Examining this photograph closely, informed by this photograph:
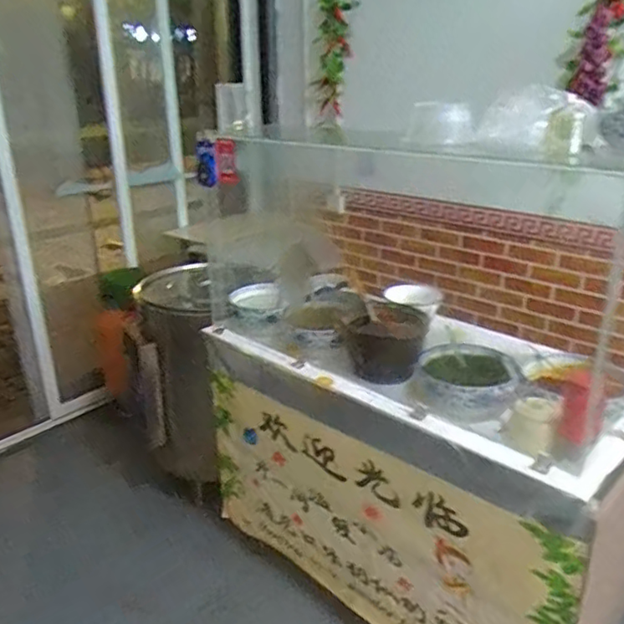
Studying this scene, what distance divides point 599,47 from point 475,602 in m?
1.652

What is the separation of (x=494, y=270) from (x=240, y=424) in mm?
1281

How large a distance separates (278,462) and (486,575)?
651 millimetres

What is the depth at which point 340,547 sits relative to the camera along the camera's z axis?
1.661 metres

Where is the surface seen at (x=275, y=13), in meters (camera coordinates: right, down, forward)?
(-0.151, -1.239, 2.505)

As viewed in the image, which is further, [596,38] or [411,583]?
[596,38]

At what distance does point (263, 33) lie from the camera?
8.537 ft

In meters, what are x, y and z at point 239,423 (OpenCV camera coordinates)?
(-0.216, 0.333, 1.799)

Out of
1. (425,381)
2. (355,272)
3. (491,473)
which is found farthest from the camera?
(355,272)

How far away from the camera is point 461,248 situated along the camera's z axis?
252.7cm

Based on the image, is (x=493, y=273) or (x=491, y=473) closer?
(x=491, y=473)

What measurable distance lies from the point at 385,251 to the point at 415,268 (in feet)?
0.528

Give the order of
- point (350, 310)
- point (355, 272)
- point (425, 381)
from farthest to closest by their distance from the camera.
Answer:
point (355, 272), point (350, 310), point (425, 381)

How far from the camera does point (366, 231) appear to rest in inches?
108.32

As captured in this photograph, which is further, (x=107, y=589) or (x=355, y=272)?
(x=355, y=272)

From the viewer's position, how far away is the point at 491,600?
4.419ft

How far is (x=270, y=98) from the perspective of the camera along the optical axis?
8.715ft

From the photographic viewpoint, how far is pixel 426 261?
2.644m

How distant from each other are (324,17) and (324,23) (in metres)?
0.045

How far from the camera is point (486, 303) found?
2.487 metres

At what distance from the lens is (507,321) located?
97.67 inches

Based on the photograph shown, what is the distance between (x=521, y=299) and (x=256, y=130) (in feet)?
4.260

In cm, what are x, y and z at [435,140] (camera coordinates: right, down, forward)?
(26.6, -37.1, 130.0)
